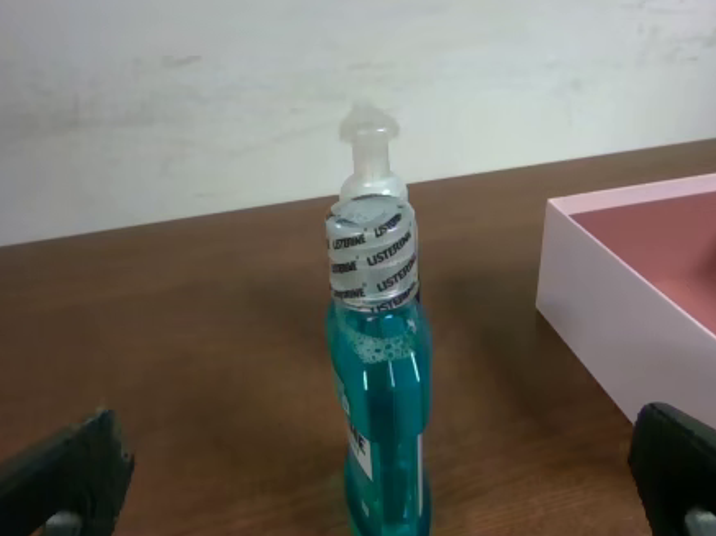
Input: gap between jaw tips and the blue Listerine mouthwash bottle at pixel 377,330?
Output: About 9.2 centimeters
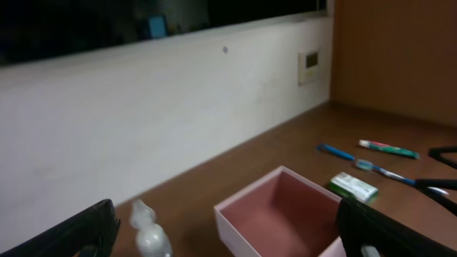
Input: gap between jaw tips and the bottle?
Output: About 32.1 centimeters
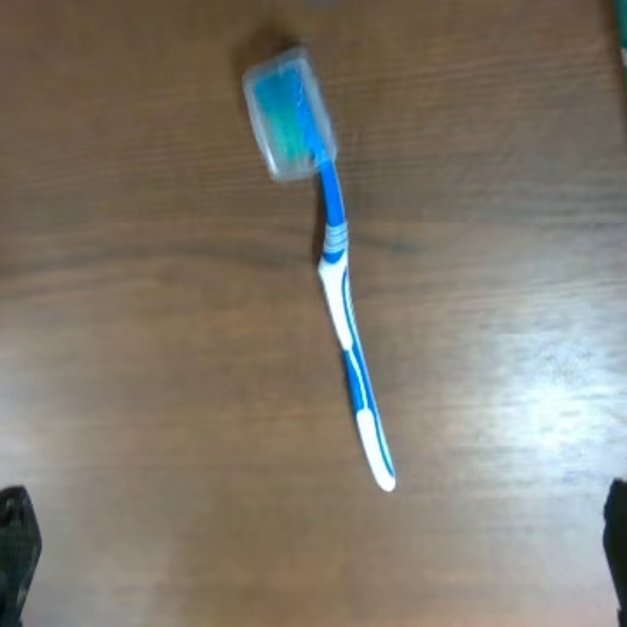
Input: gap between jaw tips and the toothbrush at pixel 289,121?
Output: About 13.5 centimeters
